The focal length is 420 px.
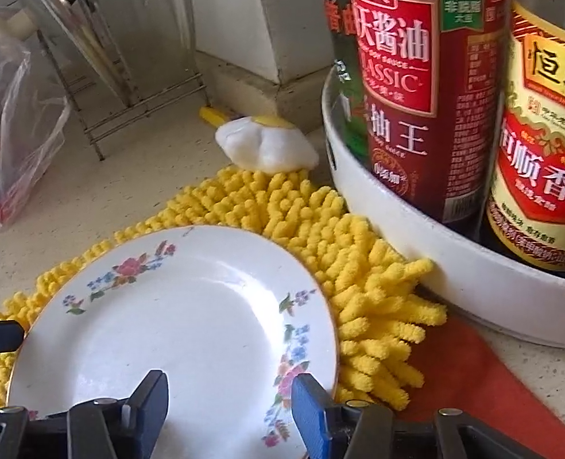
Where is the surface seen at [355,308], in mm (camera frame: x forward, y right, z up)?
(180, 31, -33)

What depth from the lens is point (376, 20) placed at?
0.466 feet

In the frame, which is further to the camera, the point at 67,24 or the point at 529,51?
the point at 67,24

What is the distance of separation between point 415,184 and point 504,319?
0.075m

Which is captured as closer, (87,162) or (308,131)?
(308,131)

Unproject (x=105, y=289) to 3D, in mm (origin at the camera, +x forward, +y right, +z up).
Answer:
(230, -101, -33)

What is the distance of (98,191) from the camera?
13.42 inches

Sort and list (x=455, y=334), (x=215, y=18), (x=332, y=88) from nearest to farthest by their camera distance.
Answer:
(x=455, y=334) → (x=332, y=88) → (x=215, y=18)

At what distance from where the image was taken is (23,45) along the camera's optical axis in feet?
0.923

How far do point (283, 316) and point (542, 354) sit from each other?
0.447 ft

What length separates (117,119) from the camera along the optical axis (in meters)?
0.390

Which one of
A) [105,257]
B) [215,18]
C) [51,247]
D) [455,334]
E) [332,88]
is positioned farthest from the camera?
[215,18]

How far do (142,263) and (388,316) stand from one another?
14.0 centimetres

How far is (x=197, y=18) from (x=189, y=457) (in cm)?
35.7

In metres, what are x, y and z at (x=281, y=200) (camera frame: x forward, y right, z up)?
(0.261, -0.001, 0.017)

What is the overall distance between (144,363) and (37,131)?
0.808ft

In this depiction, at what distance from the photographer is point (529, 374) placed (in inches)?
7.01

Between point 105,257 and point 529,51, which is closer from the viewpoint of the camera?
point 529,51

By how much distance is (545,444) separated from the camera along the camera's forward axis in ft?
0.493

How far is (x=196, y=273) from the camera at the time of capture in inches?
8.97

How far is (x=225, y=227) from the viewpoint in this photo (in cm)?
23.6

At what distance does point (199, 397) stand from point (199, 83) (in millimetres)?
301

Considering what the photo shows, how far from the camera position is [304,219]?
0.248m
